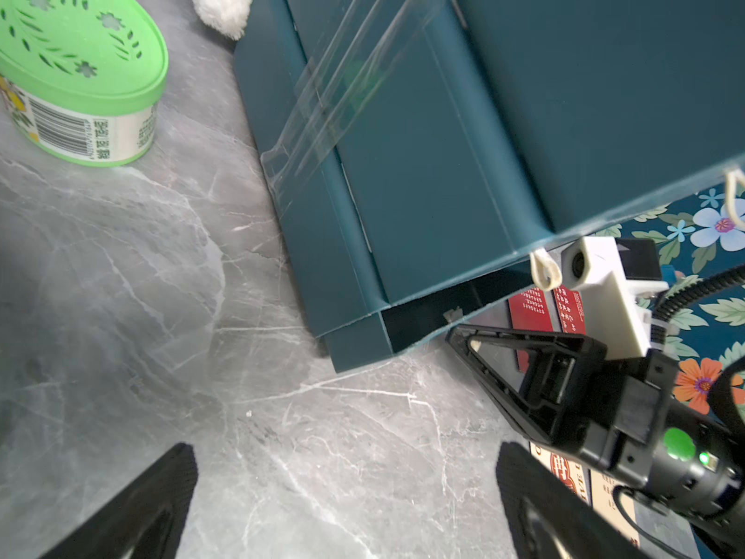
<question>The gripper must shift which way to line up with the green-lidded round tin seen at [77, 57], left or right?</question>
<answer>Left.</answer>
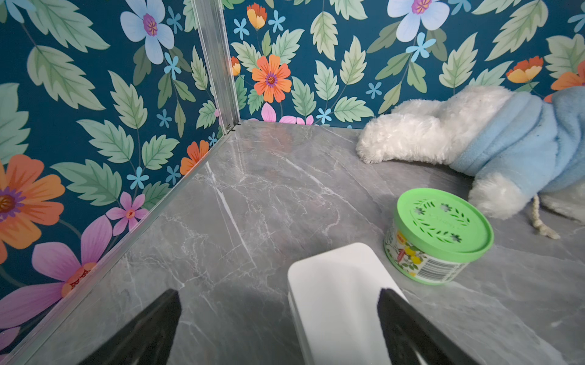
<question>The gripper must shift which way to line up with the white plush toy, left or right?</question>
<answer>Right.</answer>
